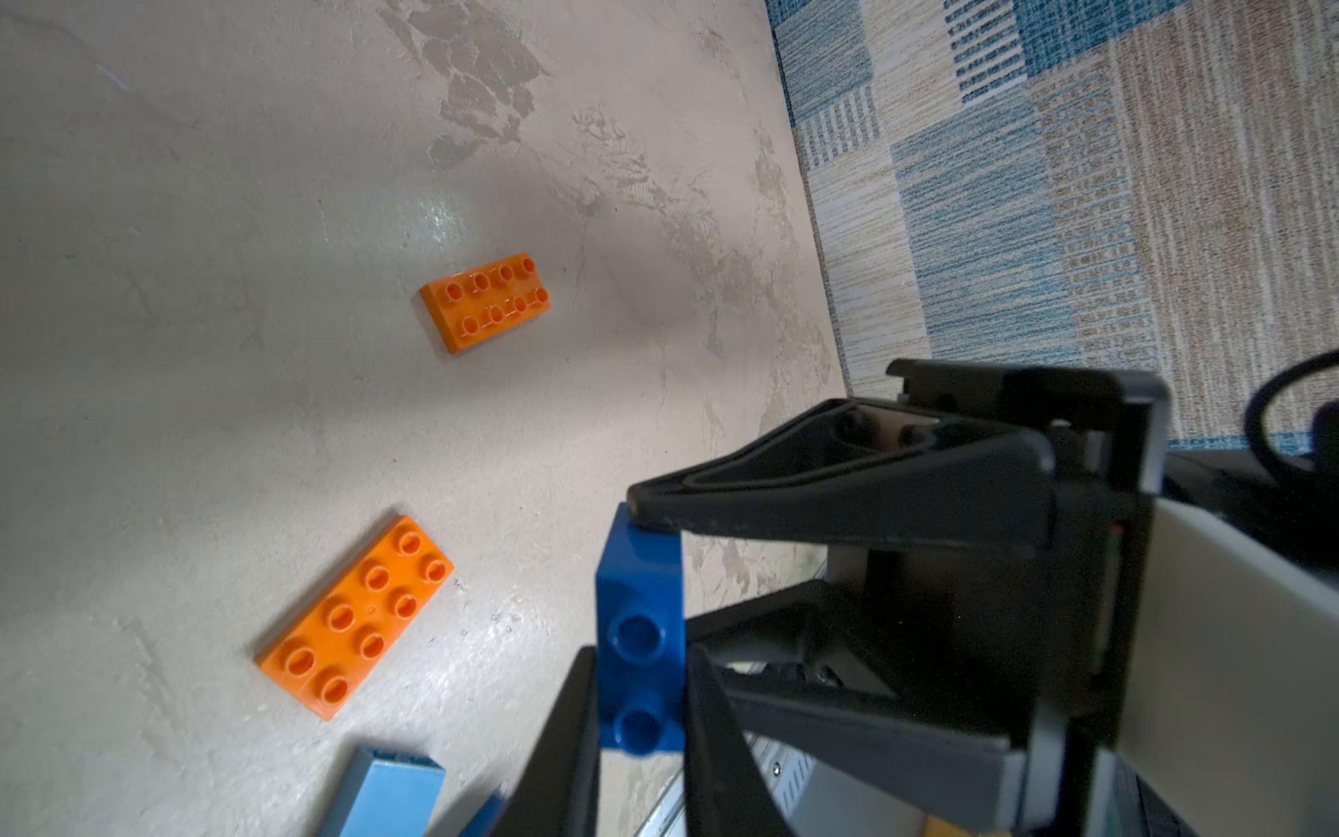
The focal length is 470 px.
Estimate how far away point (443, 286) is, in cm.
22.1
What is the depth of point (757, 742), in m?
0.370
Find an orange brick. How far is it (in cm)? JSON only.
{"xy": [355, 616], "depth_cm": 17.4}
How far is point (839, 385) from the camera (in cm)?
61.7
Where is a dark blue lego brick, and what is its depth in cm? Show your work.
Position in the image: (641, 579)
Endpoints: (596, 631), (685, 628)
Apparent size = √((685 − 596)² + (631 − 628)²) = 89 px
Physical size ≈ 1.6 cm
Distance from the camera = focal length × physical size / apparent size = 470 × 1.6 / 89 = 8.4 cm
